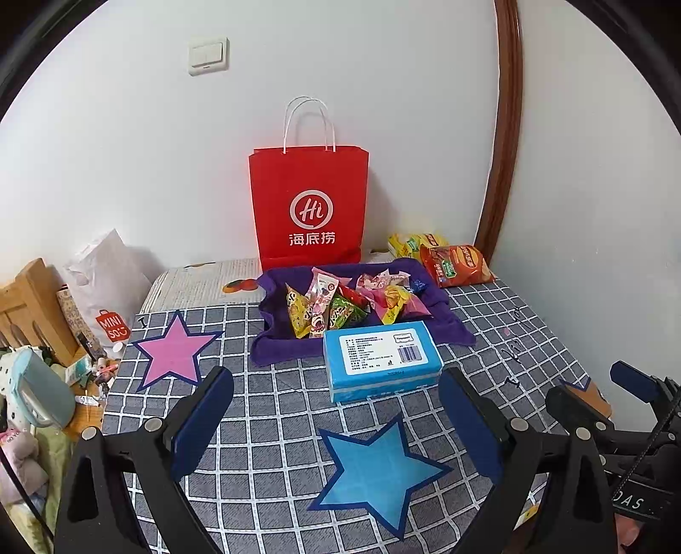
nearer of the spot at (502, 335) and the spot at (247, 171) = The spot at (502, 335)
nearer of the spot at (548, 272) and the spot at (277, 95) = The spot at (277, 95)
nearer of the spot at (329, 126) and the spot at (231, 352) = The spot at (231, 352)
lens-to-spot at (418, 267) distance = 55.5cm
